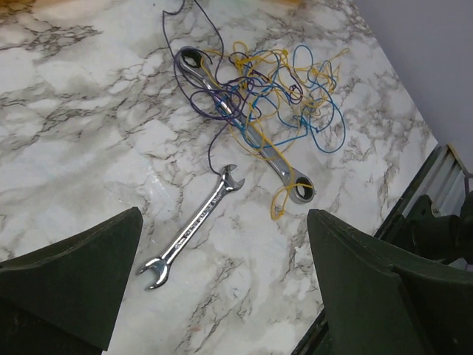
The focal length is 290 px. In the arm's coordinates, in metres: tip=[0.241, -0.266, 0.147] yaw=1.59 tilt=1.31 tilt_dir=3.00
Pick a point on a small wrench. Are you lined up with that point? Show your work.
Small wrench: pixel (160, 264)
Where the gripper would land if lowered straight down: (155, 251)
Offset right in the picture ≈ 0.004 m
Offset up in the picture ≈ -0.011 m
Picture right, in the arm's axes = (cos(yaw), sin(yaw)) = (cos(1.59), sin(1.59)) = (-0.019, 1.000)
Picture up, in the arm's axes = (-sin(yaw), cos(yaw)) = (-1.000, -0.019)
Move = offset right · picture right + offset up · picture up = 0.004 · (-0.019, 1.000) + (-0.011) · (-1.000, -0.019) = (0.011, 0.004) m
Target = tip + move = (0.241, -0.266) + (0.011, 0.004) = (0.252, -0.262) m
Length of the move = √(0.011² + 0.004²) = 0.012 m
Lined up (within 0.02 m)? 0.012 < 0.02, so yes
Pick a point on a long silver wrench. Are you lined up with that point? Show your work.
Long silver wrench: pixel (191, 63)
Where the gripper would land if lowered straight down: (155, 251)
Offset right in the picture ≈ 0.015 m
Offset up in the picture ≈ 0.211 m
Picture right, in the arm's axes = (cos(yaw), sin(yaw)) = (cos(1.59), sin(1.59)) = (-0.019, 1.000)
Picture up, in the arm's axes = (-sin(yaw), cos(yaw)) = (-1.000, -0.019)
Move = offset right · picture right + offset up · picture up = 0.015 · (-0.019, 1.000) + 0.211 · (-1.000, -0.019) = (-0.211, 0.011) m
Target = tip + move = (0.241, -0.266) + (-0.211, 0.011) = (0.030, -0.255) m
Length of the move = √((-0.211)² + 0.011²) = 0.211 m
Lined up (within 0.02 m)? 0.211 ≥ 0.02, so no
